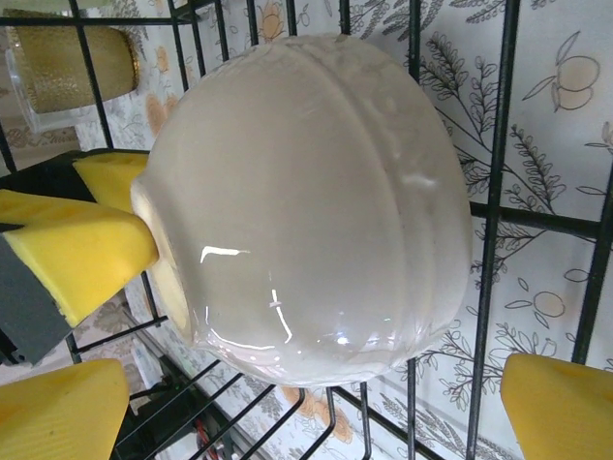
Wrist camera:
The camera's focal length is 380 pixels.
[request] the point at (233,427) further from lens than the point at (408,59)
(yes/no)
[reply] yes
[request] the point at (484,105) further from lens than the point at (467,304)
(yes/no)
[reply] no
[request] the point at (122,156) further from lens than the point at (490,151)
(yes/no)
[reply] yes
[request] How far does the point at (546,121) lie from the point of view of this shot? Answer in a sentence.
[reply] The scene depth at the point at (546,121) is 10.7 centimetres.
